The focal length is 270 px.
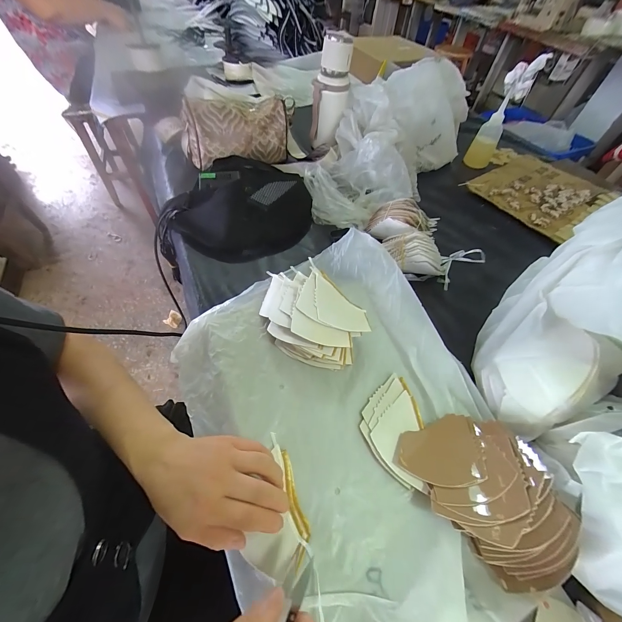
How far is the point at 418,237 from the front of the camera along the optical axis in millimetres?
482

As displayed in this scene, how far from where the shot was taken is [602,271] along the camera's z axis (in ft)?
0.886

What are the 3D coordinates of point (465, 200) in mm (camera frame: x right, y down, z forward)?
(384, -273, 680)

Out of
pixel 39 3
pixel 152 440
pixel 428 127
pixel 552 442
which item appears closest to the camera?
pixel 152 440

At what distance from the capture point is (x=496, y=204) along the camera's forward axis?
65.4 centimetres

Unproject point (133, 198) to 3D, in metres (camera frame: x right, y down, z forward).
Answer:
(-1.086, -0.685, 1.673)

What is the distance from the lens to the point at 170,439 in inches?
10.98

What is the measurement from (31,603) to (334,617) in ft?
0.694

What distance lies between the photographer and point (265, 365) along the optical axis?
35.4 cm

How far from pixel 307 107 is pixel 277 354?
3.005 ft

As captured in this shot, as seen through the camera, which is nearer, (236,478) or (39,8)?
(236,478)

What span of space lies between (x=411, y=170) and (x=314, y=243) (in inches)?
12.23

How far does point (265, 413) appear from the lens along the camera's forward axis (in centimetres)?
32.2

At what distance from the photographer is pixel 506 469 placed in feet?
0.891

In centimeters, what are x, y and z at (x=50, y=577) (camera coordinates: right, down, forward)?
(-15.8, 16.2, 16.7)

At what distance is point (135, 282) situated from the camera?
133.0cm

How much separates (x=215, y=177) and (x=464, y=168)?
704mm

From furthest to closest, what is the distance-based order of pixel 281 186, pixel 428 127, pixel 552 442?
pixel 428 127, pixel 281 186, pixel 552 442

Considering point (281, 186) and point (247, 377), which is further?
point (281, 186)

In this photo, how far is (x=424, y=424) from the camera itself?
1.087 ft

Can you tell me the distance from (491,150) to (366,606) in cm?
99.0

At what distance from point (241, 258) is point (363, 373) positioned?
0.301m

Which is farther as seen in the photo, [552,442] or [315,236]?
[315,236]
